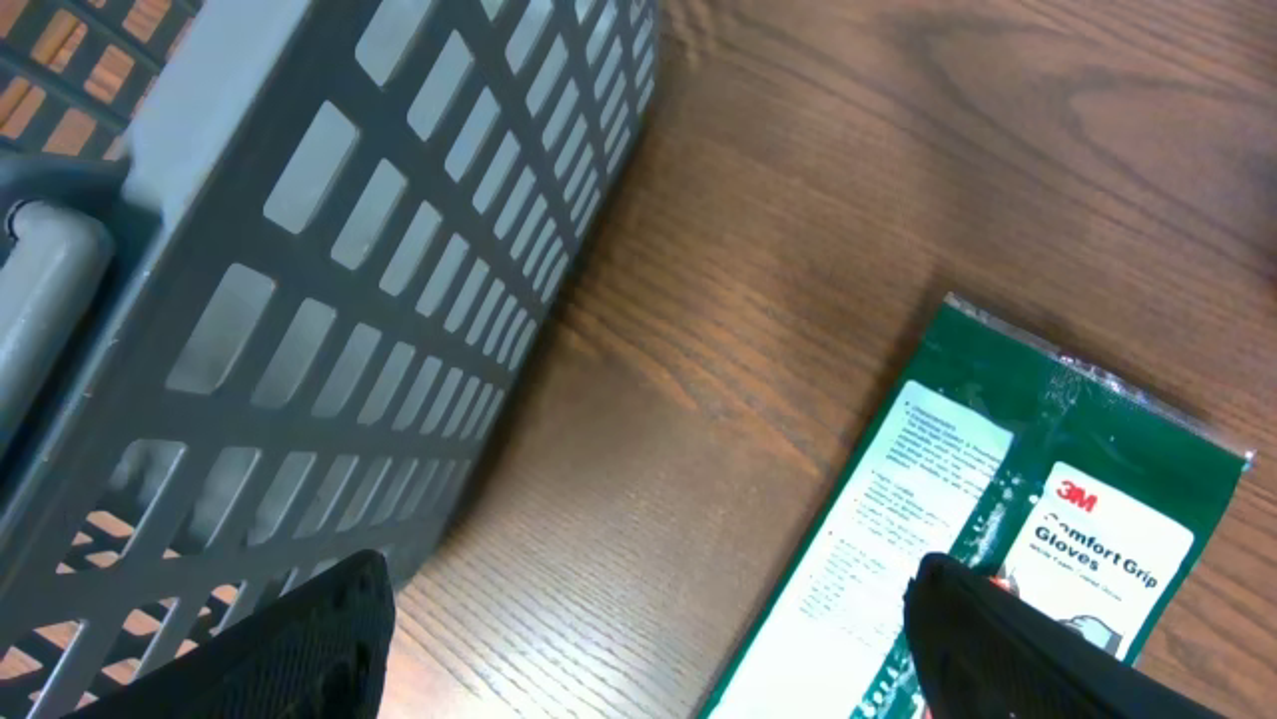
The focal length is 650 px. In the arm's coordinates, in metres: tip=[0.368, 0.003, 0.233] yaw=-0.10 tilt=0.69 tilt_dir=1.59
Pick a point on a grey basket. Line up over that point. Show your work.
Grey basket: pixel (380, 142)
Where the gripper would land: (686, 535)
Error right in the picture ~ -0.067 m
Error up in the picture ~ 0.097 m
Picture right, in the arm's axes = (cos(yaw), sin(yaw)) = (cos(-0.10), sin(-0.10)) = (0.995, -0.100)
Picture up, in the arm's axes = (-sin(yaw), cos(yaw)) = (0.100, 0.995)
Move = error right * picture right + error up * picture up = -0.067 * (0.995, -0.100) + 0.097 * (0.100, 0.995) = (-0.057, 0.103) m
Goal = tip + move = (0.368, 0.003) + (-0.057, 0.103) = (0.311, 0.106) m
Distance to move = sqrt((-0.057)**2 + 0.103**2) = 0.118 m
Already lined up (within 0.02 m)? 0.118 >= 0.02, so no
